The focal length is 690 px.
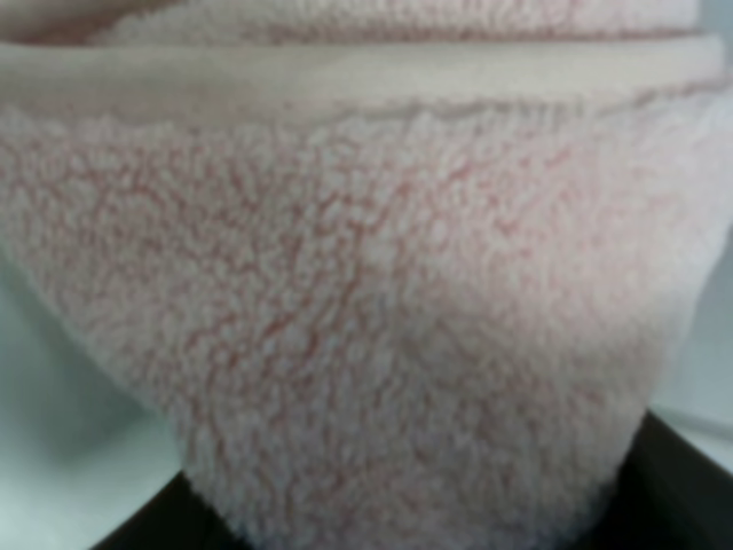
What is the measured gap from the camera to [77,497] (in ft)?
0.415
